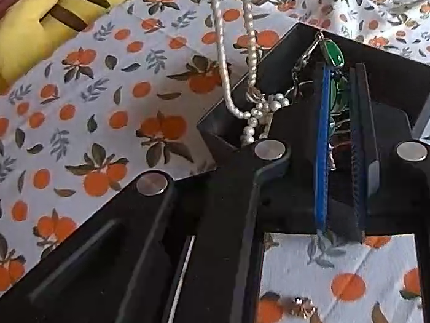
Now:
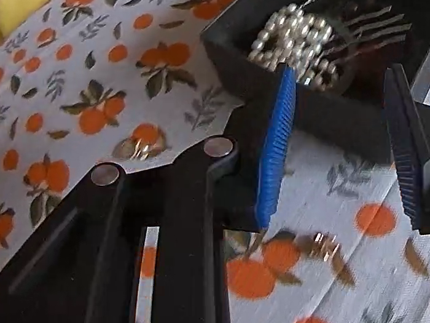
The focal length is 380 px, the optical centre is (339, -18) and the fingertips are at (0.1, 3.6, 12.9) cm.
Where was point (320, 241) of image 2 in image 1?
[299, 303]
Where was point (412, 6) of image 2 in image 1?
[392, 96]
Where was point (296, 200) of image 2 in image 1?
[280, 268]
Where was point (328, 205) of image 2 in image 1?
[308, 273]
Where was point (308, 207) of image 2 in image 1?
[290, 274]
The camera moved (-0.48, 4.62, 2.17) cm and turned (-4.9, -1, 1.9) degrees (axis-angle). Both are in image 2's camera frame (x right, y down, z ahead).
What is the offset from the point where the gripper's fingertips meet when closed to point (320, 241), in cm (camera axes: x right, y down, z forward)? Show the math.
In image 1: (299, 303)
Lens distortion: too large to triangulate
Depth by eye: about 16.3 cm
Right of the camera: about -1.0 cm
Down from the camera: about 13.4 cm
Offset = (right, down, depth) - fingertips = (-1.0, 13.4, 16.3) - (0.1, 3.6, 12.9) = (-1.1, 9.8, 3.4) cm
Is that point where the fingertips would close? no
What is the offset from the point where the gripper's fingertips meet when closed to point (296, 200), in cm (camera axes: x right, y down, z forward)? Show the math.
In image 1: (280, 268)
Lens distortion: too large to triangulate
Depth by eye: about 18.4 cm
Right of the camera: about -2.4 cm
Down from the camera: about 12.0 cm
Offset = (right, down, depth) - fingertips = (-2.4, 12.0, 18.4) - (0.1, 3.6, 12.9) = (-2.5, 8.4, 5.5) cm
Is that point where the fingertips would close? no
